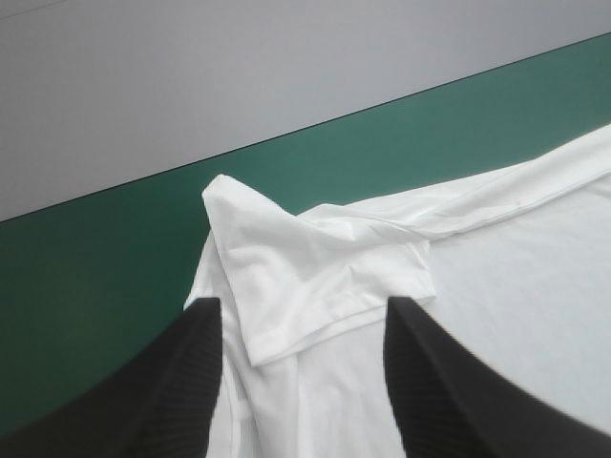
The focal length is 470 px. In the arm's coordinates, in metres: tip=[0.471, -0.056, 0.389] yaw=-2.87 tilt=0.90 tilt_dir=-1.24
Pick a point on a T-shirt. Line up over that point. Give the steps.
T-shirt: at (501, 252)
Going straight down, the gripper lands at: (334, 438)
Gap right in the picture ~ 0.171 m
Gap up in the picture ~ 0.158 m
Picture right, in the arm's axes = (cos(yaw), sin(yaw)) = (cos(-2.87), sin(-2.87)) = (-0.963, -0.268)
Picture up, in the arm's axes = (-sin(yaw), cos(yaw)) = (0.268, -0.963)
Move = gap right * picture right + gap up * picture up = 0.171 * (-0.963, -0.268) + 0.158 * (0.268, -0.963) = (-0.122, -0.198) m
New position = tip + move = (0.471, -0.056) + (-0.122, -0.198) = (0.349, -0.254) m
Length of the move = sqrt((-0.122)**2 + (-0.198)**2) = 0.233 m
Lined up before moving (within 0.02 m)? 0.233 >= 0.02, so no
